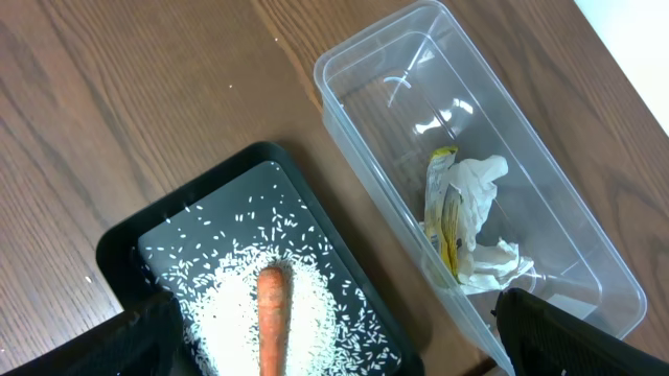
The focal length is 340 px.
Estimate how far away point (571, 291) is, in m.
0.328
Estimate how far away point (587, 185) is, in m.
0.389
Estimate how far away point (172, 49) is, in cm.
35.4
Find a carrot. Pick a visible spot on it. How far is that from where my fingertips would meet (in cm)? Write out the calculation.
Where the fingertips would meet: at (333, 308), depth ≈ 9.5 cm
Carrot: at (273, 294), depth ≈ 31.4 cm
Ahead = object depth - fingertip depth = 31.4 - 9.5 = 21.9 cm
Right of the fingertips ≈ -5.8 cm
Down from the fingertips ≈ 6.4 cm
Distance = √(ahead² + right² + down²) = √(21.9² + (-5.8)² + 6.4²) = 23.5 cm
